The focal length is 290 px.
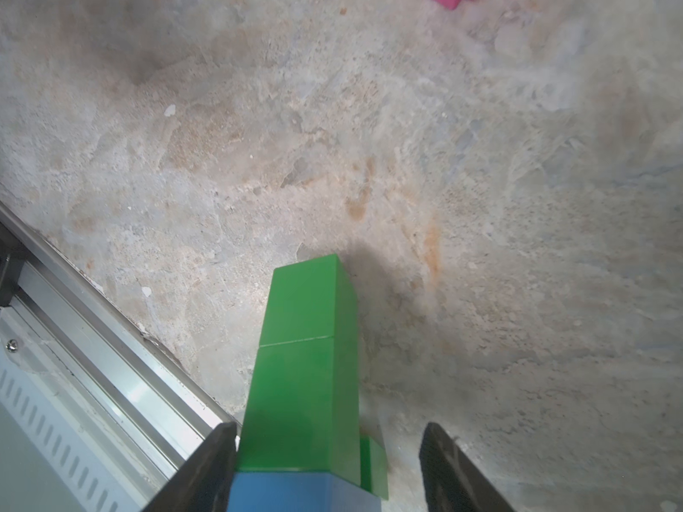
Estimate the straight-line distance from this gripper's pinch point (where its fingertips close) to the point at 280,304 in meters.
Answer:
0.051

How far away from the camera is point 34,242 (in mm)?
218

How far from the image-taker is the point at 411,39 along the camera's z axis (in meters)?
0.145

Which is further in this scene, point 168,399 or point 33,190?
point 33,190

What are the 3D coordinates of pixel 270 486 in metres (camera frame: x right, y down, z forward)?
(-0.020, 0.062, 0.079)

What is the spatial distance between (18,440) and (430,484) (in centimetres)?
32.6

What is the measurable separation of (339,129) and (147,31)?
15.3 centimetres

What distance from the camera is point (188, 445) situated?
0.174 meters

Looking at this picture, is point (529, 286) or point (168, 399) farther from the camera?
point (168, 399)

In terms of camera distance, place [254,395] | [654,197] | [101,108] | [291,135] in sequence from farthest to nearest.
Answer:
1. [101,108]
2. [291,135]
3. [654,197]
4. [254,395]

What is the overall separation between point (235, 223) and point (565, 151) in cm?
16.4

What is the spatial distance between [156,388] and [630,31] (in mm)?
295

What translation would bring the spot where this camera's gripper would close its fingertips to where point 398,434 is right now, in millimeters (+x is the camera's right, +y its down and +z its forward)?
(32, 28, 49)

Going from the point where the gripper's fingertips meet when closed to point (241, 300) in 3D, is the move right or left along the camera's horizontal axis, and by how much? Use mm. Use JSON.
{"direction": "left", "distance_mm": 55}

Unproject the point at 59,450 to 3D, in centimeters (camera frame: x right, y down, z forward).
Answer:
(-21.6, 13.8, 20.2)

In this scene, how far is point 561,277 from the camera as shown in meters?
0.126

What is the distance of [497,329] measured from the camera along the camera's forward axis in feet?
0.433

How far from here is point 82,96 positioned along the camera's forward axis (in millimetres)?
207

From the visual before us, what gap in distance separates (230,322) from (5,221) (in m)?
0.230

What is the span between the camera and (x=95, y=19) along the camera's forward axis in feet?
0.672

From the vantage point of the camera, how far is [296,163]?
6.29 inches

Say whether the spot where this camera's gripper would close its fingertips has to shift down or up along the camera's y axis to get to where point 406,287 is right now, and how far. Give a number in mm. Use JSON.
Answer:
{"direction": "up", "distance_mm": 40}

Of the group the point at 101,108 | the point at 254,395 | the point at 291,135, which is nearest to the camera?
the point at 254,395

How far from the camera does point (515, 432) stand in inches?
5.07

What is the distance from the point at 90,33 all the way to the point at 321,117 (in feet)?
0.641

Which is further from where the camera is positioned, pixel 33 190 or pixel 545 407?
pixel 33 190

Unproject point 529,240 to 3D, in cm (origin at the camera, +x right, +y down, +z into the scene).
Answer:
(8.1, -0.6, 13.0)
